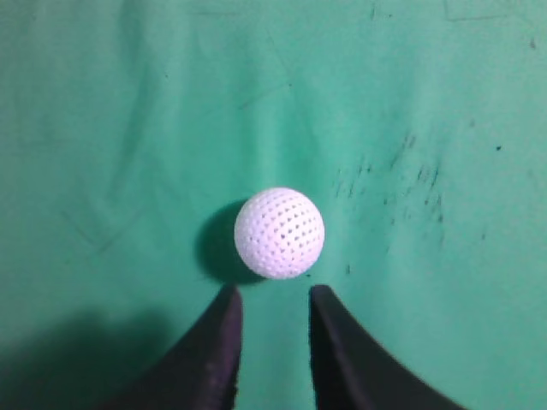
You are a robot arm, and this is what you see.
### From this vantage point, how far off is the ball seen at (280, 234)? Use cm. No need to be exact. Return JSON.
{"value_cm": 17}

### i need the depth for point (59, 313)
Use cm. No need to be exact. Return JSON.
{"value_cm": 22}

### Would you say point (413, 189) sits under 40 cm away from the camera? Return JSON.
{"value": true}

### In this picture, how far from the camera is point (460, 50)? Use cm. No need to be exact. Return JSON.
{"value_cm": 21}

